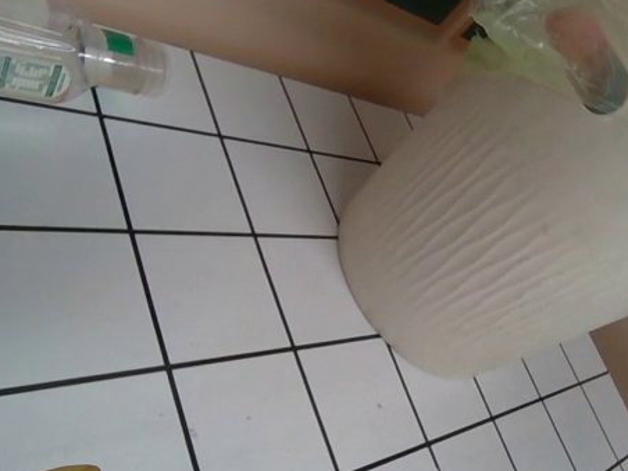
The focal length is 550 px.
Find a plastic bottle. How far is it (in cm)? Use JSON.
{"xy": [2, 40], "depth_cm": 32.8}
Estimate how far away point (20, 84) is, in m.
0.346
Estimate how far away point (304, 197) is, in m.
0.507
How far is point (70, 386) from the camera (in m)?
0.301
